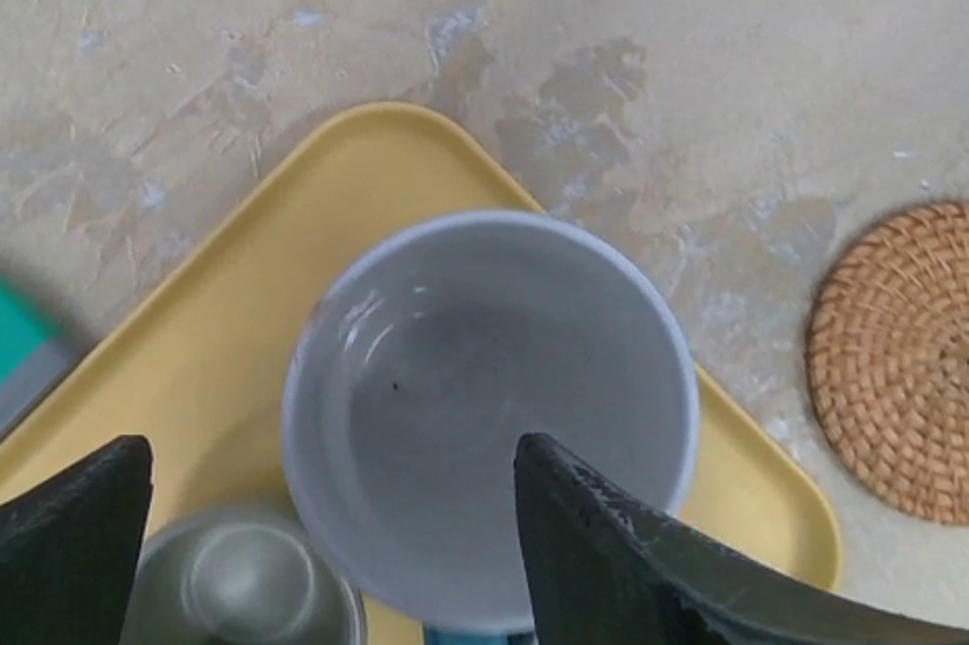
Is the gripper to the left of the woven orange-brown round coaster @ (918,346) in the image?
Yes

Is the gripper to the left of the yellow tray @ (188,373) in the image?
No

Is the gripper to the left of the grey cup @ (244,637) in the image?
No

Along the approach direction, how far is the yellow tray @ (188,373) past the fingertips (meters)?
0.077 m from the fingertips.

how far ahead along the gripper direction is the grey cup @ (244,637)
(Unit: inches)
Close to 0.5 in.

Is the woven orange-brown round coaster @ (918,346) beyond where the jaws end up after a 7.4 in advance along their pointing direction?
No

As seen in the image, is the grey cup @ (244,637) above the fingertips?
No.

